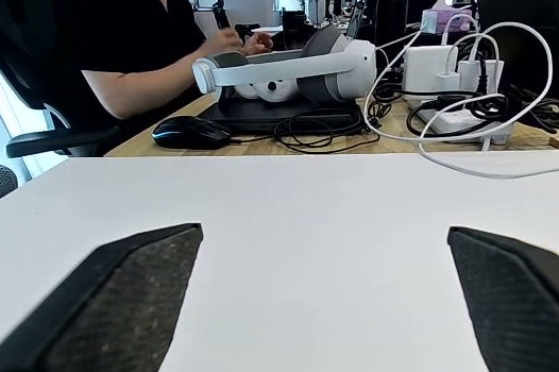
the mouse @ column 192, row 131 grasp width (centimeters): 5.0
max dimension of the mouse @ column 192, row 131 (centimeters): 11.7
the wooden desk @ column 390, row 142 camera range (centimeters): 46.3
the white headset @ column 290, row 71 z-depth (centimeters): 50.5
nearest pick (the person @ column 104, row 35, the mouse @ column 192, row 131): mouse
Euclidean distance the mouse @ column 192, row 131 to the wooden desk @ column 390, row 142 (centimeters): 28.6
